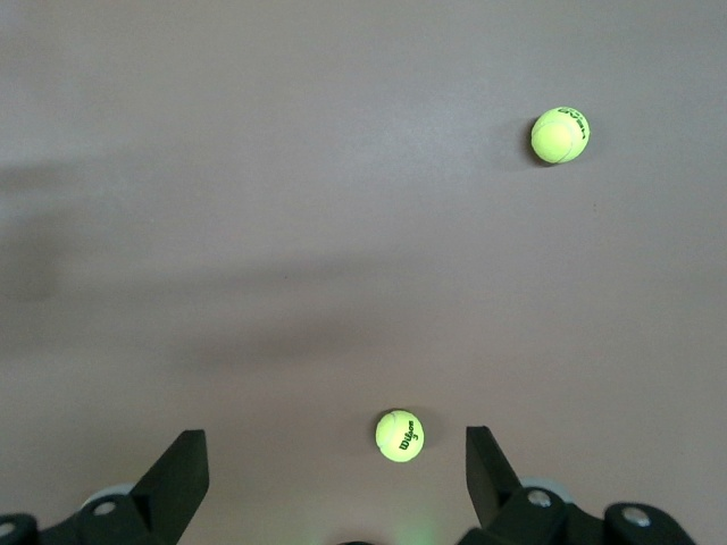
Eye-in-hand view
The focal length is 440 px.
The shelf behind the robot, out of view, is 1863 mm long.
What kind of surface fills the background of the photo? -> A plain, smooth greyish surface
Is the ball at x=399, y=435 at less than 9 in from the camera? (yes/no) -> No
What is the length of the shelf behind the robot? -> 1863 mm
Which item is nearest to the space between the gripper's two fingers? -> The lower tennis ball
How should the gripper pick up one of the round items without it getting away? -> Close the jaws gently around its middle so it doesn't roll off.
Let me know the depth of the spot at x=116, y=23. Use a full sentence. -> From the look of it, the spot at x=116, y=23 is 22 in from the camera.
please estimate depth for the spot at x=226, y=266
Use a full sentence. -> The spot at x=226, y=266 lies at roughly 24 in from the camera.
